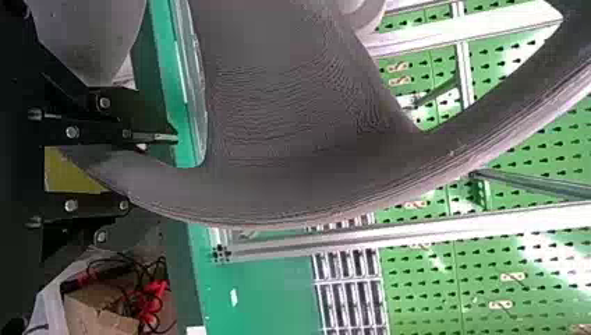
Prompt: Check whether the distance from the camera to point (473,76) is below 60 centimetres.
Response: no

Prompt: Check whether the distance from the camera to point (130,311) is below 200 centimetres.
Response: yes

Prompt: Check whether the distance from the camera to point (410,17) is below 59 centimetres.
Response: no

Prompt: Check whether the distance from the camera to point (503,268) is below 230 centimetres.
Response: yes

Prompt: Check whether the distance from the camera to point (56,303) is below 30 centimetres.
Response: no

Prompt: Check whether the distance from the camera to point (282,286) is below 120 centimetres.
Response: yes

